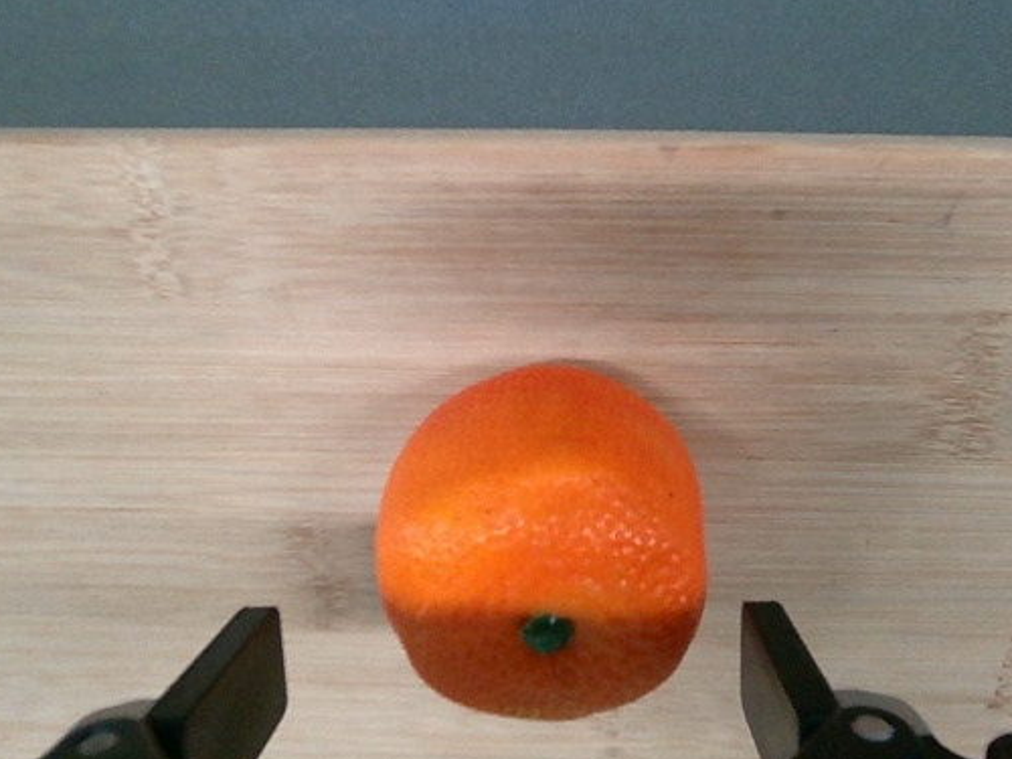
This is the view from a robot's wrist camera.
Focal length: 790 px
> I'd like to know the width of the orange. (Unit: meters) Reply in plain English.
About 0.061 m.
> Estimate depth: the orange. (Unit: meters) Reply in plain English.
0.135 m, roughly.
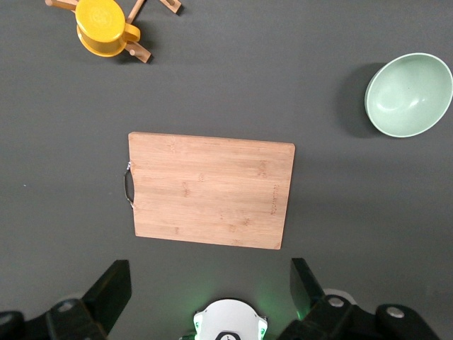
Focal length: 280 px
> I'd like to know the width of the board. (Unit: meters) Reply in plain English.
About 0.322 m.
> Estimate depth: the board. (Unit: meters) Reply in plain English.
0.572 m, roughly.
